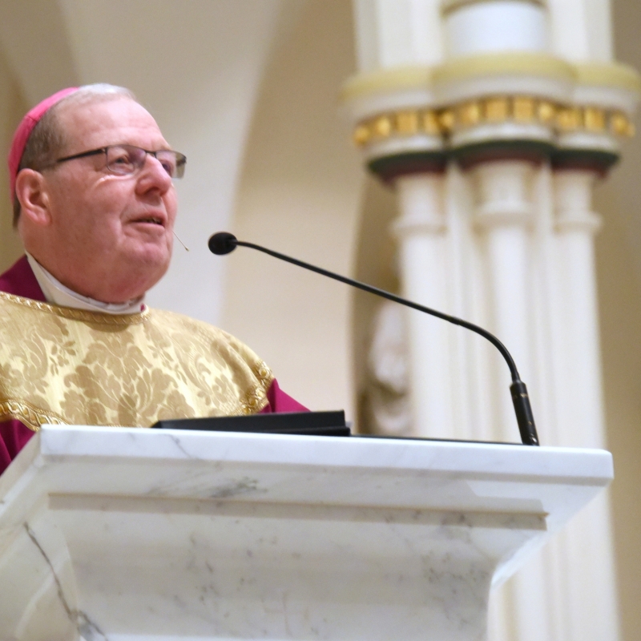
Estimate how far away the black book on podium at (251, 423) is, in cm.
372.9
